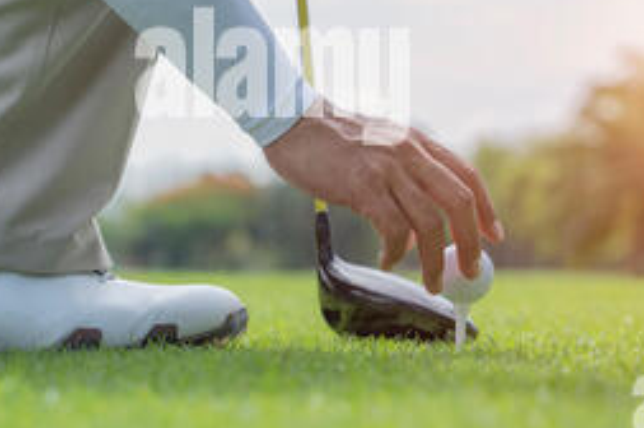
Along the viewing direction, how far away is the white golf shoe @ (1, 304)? 47.6 inches.
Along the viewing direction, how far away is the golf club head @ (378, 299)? 52.4 inches.
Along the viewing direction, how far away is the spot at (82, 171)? 48.7 inches.
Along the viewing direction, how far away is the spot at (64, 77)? 48.4 inches.
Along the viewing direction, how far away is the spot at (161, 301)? 49.1 inches.
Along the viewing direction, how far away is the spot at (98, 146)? 48.8 inches.
